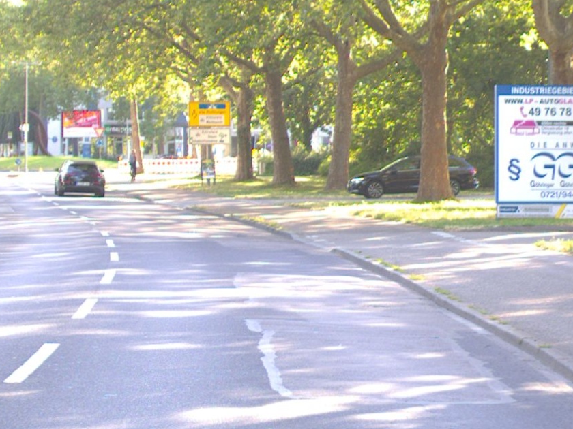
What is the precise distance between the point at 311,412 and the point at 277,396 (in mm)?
1005

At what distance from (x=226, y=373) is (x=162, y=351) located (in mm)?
1994

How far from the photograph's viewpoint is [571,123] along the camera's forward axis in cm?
4948

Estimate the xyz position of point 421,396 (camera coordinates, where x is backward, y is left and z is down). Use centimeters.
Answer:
(-1507, -87, 117)

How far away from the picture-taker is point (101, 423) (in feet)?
43.8

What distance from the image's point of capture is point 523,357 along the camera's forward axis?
18.6 meters

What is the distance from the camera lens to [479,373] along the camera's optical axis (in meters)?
16.9

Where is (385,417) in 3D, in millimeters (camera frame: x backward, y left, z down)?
(-14041, -595, 1208)

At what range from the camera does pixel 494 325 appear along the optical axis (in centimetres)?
2289

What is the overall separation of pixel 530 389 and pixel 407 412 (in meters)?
1.82

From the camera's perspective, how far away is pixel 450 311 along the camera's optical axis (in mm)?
24643

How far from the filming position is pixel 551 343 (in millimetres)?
19415

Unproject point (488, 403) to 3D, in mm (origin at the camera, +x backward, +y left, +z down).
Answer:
(-14808, -1277, 1191)

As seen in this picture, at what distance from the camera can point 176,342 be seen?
758 inches

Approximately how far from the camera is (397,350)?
18803 millimetres

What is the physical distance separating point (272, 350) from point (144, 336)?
1525mm

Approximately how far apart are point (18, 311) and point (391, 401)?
347 inches
